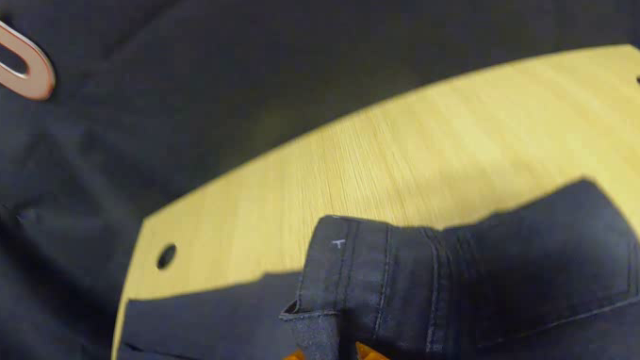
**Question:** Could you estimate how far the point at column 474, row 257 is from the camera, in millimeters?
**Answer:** Depth: 190 millimeters.

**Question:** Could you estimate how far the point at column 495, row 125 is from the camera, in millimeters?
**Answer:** Depth: 334 millimeters.

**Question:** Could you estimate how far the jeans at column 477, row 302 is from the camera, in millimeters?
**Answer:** Depth: 160 millimeters.

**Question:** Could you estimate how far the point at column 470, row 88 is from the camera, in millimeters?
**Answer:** Depth: 403 millimeters.

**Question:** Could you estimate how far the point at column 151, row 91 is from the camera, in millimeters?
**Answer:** Depth: 403 millimeters.

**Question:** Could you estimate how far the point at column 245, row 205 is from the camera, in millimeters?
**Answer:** Depth: 468 millimeters.

